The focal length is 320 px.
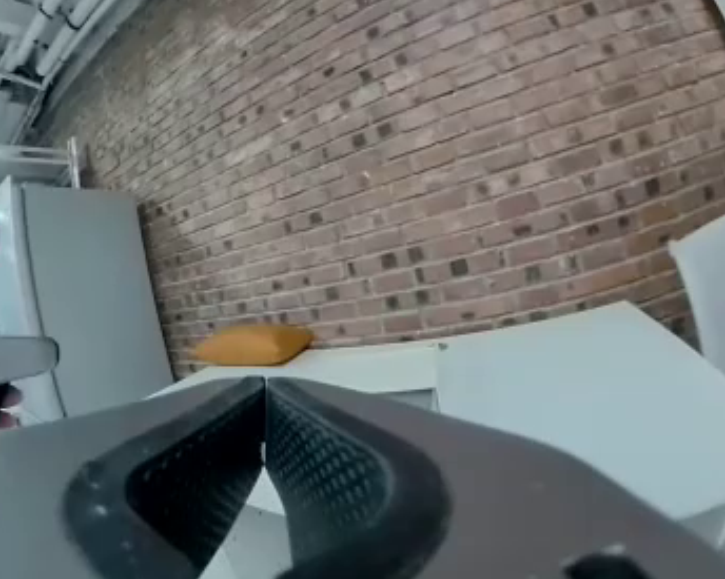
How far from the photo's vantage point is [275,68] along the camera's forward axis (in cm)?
85.0

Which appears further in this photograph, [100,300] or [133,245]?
[133,245]

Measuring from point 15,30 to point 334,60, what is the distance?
194.8 cm

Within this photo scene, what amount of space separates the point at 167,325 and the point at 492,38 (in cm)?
157.3

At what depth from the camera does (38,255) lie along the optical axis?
0.676 meters

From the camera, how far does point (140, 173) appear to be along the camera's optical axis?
3.680 ft

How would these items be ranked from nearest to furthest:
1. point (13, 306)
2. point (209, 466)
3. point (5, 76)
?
point (209, 466) → point (13, 306) → point (5, 76)

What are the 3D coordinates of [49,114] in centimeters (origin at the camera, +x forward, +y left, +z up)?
(133.9, 224.3, 122.7)

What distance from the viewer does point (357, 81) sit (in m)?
0.799

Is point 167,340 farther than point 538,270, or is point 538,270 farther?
point 167,340

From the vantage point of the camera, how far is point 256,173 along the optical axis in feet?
3.139

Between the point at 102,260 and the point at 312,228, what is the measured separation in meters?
0.809

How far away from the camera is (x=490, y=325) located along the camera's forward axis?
86.4 centimetres

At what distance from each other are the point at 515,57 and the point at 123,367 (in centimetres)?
158.1

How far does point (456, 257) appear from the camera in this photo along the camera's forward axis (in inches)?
33.46

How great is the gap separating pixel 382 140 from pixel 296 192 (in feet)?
1.005

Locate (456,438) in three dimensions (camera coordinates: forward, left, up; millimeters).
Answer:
(81, -24, -37)

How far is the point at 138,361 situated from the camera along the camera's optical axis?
1033 millimetres

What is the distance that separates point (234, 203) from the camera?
3.302 ft

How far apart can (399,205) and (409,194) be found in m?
0.040

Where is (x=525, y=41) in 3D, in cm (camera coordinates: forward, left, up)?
(66.1, -46.3, 59.2)

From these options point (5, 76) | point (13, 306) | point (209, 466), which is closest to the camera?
point (209, 466)

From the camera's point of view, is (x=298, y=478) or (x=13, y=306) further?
(x=13, y=306)
